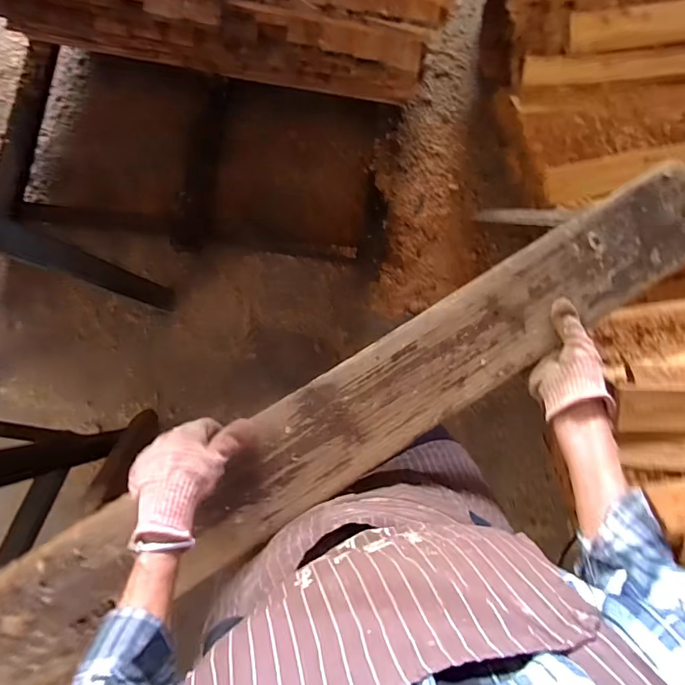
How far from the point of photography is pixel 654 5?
0.809 meters

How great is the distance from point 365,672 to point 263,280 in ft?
3.542

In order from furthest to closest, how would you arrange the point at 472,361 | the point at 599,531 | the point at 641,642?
the point at 472,361 > the point at 599,531 > the point at 641,642

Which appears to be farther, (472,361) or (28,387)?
(28,387)

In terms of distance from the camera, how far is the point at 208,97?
1187mm

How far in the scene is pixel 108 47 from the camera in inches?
43.54

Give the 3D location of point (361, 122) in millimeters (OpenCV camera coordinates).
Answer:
(54, -611, 1198)

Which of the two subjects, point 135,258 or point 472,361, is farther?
point 135,258

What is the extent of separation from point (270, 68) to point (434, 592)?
1.191 m

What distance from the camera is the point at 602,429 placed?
1.511 feet

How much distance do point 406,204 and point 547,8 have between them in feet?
1.807

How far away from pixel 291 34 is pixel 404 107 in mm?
455

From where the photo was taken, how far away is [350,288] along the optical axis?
1199 millimetres

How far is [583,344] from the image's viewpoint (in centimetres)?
49.7

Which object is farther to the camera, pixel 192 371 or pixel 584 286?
pixel 192 371

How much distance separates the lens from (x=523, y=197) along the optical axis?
1.088 meters

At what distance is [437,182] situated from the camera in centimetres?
127.3

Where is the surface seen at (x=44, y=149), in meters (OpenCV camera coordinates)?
(-0.794, -0.526, 1.233)

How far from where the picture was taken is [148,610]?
0.406 metres

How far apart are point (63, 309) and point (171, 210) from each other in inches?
14.71

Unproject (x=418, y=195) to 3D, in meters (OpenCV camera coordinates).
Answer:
(0.222, -0.428, 1.259)

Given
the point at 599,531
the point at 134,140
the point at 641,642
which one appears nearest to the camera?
the point at 641,642

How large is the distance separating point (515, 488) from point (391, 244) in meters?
0.748
